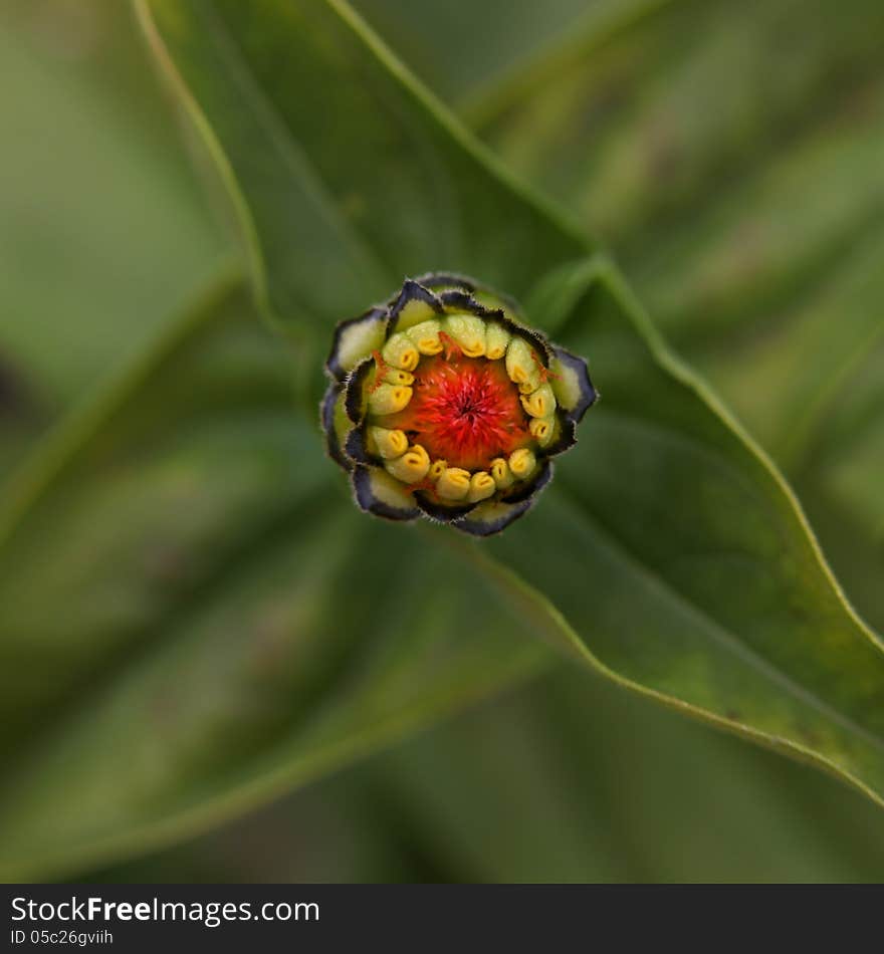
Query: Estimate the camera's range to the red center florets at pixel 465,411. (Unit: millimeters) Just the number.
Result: 107
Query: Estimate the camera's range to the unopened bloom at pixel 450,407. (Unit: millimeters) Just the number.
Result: 107
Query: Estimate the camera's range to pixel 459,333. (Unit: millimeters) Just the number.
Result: 109
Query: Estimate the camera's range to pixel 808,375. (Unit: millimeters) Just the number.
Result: 139
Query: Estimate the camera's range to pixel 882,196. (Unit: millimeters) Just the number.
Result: 142
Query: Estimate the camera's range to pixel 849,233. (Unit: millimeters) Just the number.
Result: 142
